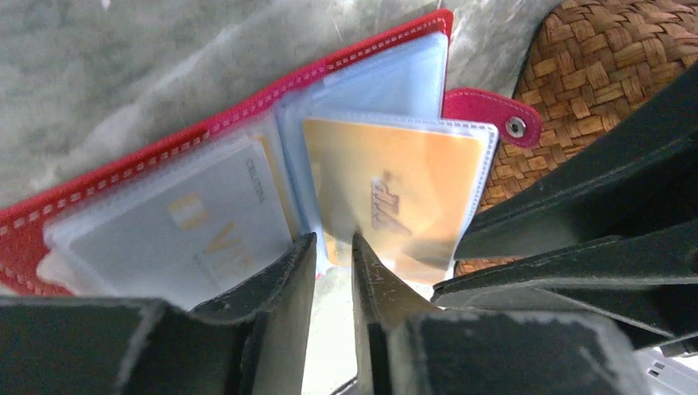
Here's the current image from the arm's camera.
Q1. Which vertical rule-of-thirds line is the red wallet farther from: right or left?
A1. Left.

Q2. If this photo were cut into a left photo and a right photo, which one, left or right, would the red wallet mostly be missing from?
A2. Left.

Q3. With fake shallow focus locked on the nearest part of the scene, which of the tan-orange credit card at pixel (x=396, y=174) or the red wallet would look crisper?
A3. The tan-orange credit card.

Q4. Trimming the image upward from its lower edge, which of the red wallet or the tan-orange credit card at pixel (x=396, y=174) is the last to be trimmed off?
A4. The red wallet.

